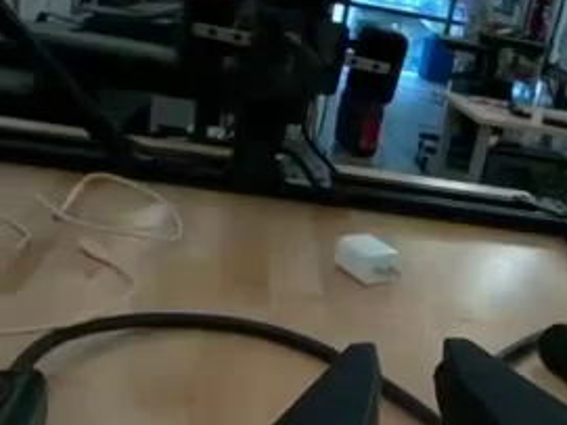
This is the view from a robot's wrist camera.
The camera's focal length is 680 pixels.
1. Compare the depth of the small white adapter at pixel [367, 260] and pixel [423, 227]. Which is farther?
pixel [423, 227]
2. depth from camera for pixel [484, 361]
around 3.6 in
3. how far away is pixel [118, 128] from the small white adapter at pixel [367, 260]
around 11.8 in
